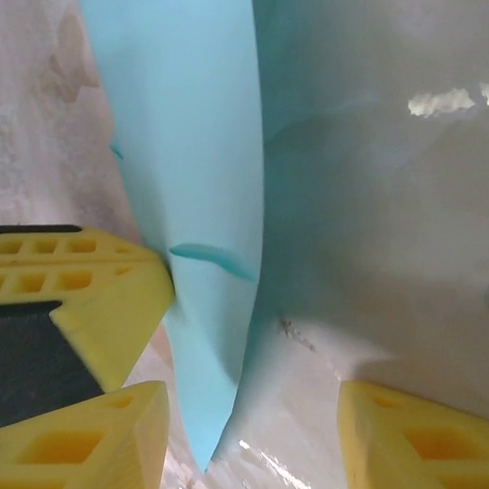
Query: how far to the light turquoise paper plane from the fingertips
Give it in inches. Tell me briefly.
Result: The light turquoise paper plane is located 3 in from the end effector's fingertips.
